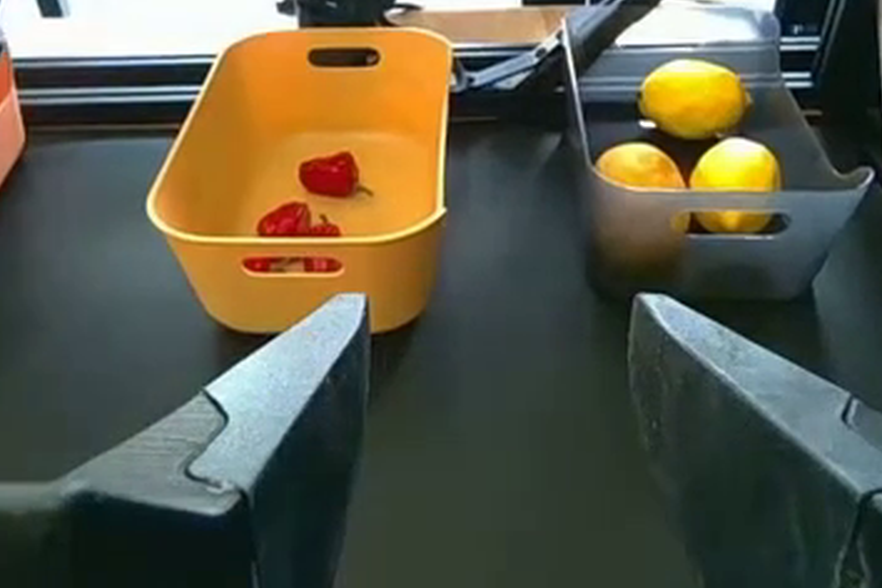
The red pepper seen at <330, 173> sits 49 cm from the camera.
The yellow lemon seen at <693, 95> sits 50 cm from the camera.
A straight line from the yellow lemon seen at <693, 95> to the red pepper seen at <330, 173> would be 23 cm long.
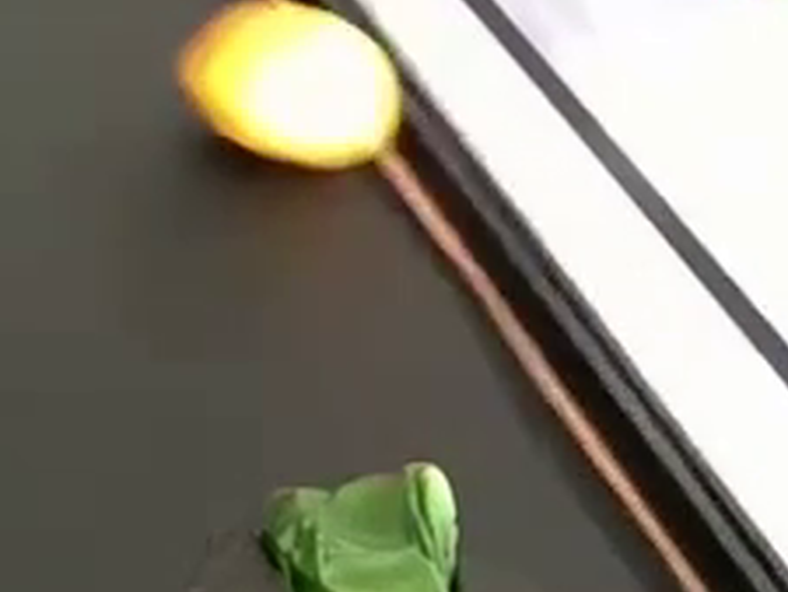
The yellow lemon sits 43 cm from the camera.
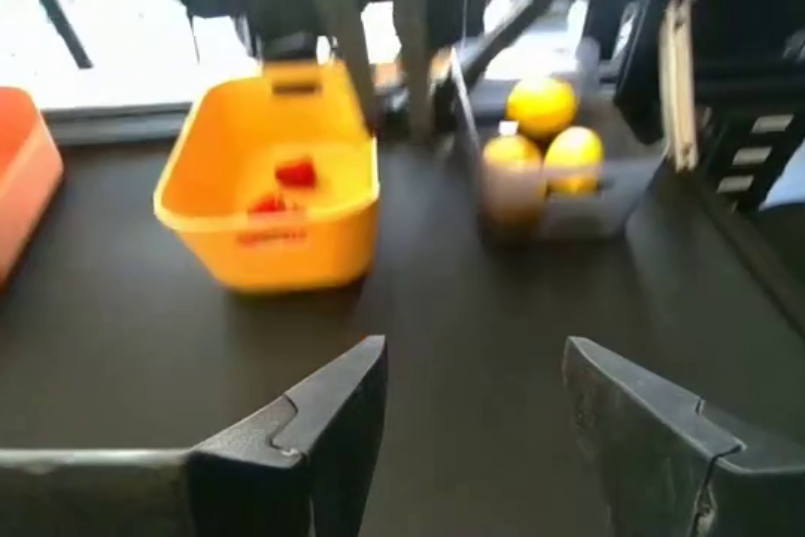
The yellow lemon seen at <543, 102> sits 44 cm from the camera.
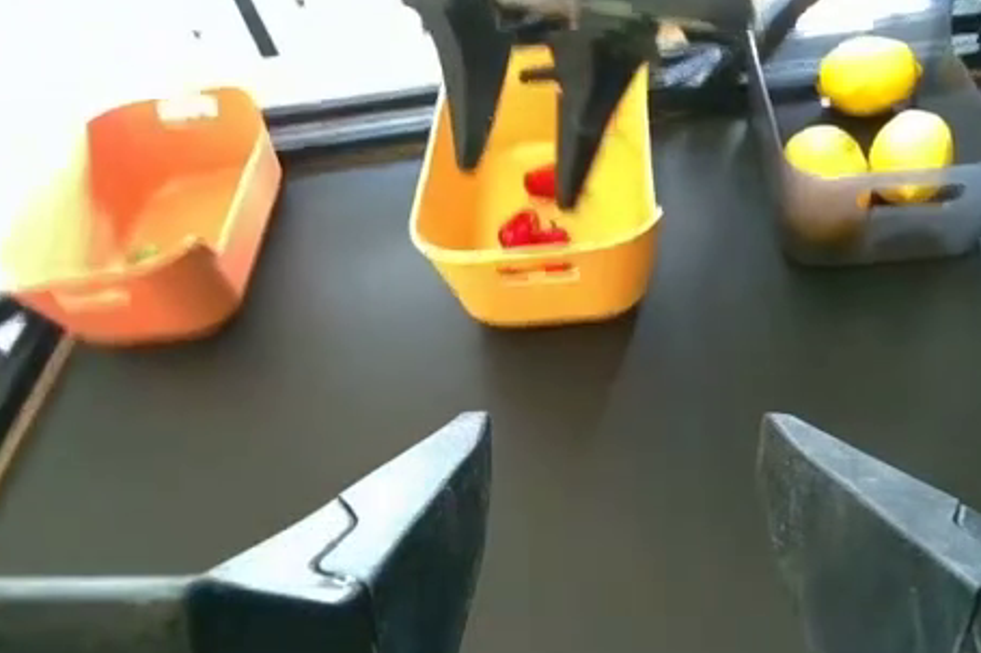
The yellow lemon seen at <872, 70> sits 47 cm from the camera.
